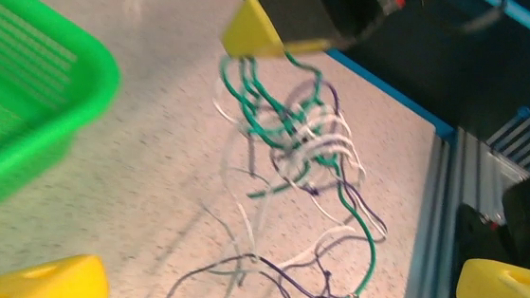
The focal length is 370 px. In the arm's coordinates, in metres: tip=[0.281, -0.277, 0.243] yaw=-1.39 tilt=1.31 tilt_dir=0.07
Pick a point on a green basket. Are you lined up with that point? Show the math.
Green basket: at (45, 78)
Spot straight below the gripper: below the image
Gap right in the image ≈ -0.164 m
Gap up in the image ≈ 0.234 m
Image right, in the arm's axes = (cos(yaw), sin(yaw)) = (cos(-1.39), sin(-1.39)) = (0.180, -0.984)
Image up, in the arm's axes = (-sin(yaw), cos(yaw)) = (0.984, 0.180)
Move = gap right × image right + gap up × image up = -0.164 × (0.180, -0.984) + 0.234 × (0.984, 0.180) = (0.201, 0.203) m
New position = tip + move = (0.281, -0.277) + (0.201, 0.203) = (0.482, -0.074) m
Distance to move = √(0.201² + 0.203²) = 0.286 m
Lined up (within 0.02 m)? 0.286 ≥ 0.02, so no
